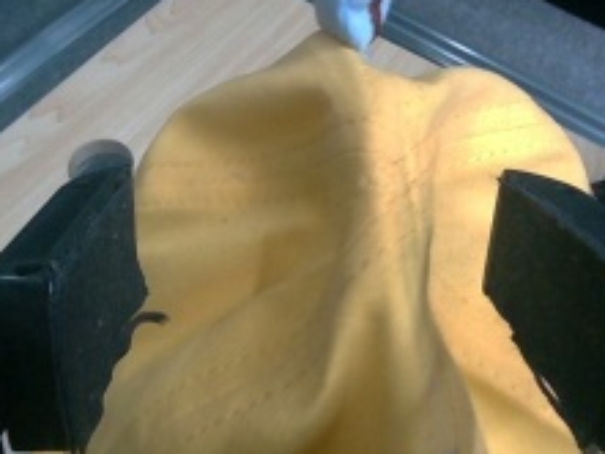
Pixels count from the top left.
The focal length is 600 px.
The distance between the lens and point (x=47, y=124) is 46 centimetres.
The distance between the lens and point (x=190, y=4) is 54 centimetres.
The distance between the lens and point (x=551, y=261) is 9 centimetres.
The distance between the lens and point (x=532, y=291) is 9 centimetres.
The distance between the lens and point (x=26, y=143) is 45 centimetres.
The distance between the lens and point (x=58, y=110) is 47 centimetres.
